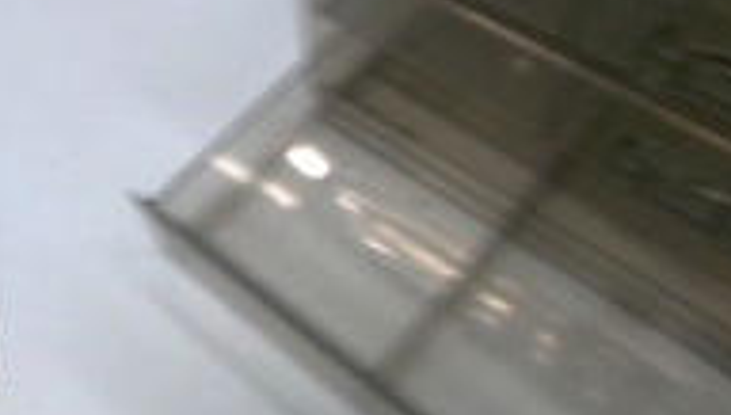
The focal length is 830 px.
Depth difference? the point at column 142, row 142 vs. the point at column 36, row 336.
3.9 cm
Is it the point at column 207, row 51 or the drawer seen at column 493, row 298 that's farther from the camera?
The point at column 207, row 51
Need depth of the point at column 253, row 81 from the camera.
28.0 cm
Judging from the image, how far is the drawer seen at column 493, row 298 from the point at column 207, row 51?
13.5 cm
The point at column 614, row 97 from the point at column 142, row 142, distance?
15.2 cm
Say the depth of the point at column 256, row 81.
28.0 cm
